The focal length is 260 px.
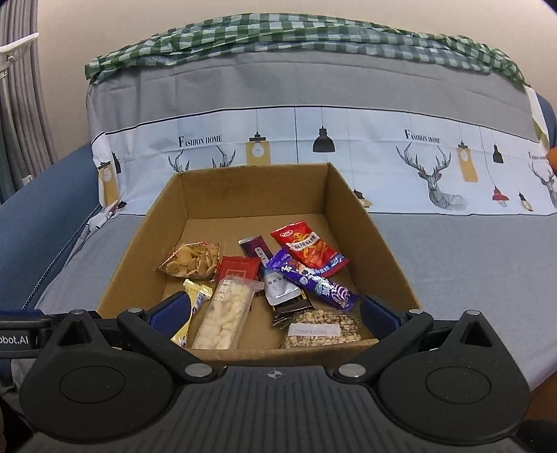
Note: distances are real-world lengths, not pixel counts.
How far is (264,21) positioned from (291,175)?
580 millimetres

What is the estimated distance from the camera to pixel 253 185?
461 mm

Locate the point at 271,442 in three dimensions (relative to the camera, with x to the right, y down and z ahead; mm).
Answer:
(-1, 37, 35)

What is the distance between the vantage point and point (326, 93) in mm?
603

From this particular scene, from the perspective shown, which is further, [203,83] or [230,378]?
[203,83]

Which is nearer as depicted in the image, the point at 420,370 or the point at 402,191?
the point at 420,370

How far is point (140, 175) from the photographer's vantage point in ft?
2.138

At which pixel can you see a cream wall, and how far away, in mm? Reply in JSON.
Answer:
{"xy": [278, 9], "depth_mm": 614}

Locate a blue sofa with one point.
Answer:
(31,223)

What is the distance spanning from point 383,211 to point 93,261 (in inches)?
25.12

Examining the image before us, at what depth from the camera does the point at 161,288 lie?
0.341 meters

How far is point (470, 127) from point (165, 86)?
3.031 feet

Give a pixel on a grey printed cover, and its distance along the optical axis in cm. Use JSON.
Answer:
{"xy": [313, 87], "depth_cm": 59.8}

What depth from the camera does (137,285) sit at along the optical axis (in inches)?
10.80

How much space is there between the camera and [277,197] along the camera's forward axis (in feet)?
1.566

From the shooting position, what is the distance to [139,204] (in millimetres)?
613

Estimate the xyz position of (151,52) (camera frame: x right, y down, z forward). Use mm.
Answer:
(-333, -486, 516)

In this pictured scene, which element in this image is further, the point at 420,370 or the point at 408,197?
the point at 408,197

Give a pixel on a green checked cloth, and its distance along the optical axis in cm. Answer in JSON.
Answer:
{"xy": [278, 35], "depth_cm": 54.1}

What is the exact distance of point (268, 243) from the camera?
431mm

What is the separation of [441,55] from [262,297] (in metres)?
0.876
